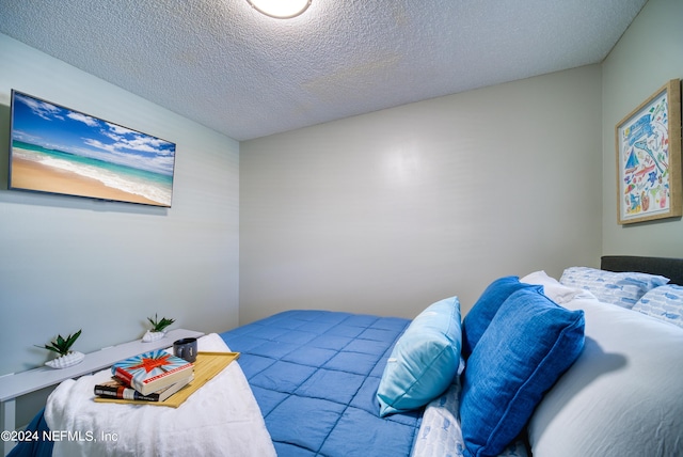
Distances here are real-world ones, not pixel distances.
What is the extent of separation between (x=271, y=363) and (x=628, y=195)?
2.35 meters

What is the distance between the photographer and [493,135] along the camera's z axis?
228cm

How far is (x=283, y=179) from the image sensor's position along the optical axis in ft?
10.6

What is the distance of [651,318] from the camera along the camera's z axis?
724 millimetres

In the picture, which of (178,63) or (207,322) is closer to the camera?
(178,63)

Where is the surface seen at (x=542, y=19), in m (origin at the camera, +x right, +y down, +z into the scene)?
(1.24, -1.29, 1.61)

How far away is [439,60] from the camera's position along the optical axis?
1968 millimetres

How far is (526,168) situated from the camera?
7.14 feet

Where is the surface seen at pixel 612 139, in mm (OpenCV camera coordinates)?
(1913, -630, 1845)

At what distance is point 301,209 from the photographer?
10.2 ft

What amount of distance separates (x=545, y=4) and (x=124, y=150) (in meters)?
3.15

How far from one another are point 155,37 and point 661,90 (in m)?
2.94

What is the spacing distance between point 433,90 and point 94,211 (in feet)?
9.96

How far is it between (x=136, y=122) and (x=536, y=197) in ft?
11.7

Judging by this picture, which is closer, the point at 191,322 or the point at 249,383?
the point at 249,383

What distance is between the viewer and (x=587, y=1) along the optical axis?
4.87 ft

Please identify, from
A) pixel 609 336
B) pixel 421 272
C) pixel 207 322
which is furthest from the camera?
pixel 207 322

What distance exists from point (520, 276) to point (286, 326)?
1959 millimetres

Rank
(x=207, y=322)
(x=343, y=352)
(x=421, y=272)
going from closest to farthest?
(x=343, y=352), (x=421, y=272), (x=207, y=322)

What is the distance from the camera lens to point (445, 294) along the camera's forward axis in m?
2.42

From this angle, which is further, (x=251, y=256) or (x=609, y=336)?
(x=251, y=256)

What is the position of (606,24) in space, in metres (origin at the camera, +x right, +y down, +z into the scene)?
(1.66, -1.28, 1.63)

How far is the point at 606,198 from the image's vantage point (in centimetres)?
192
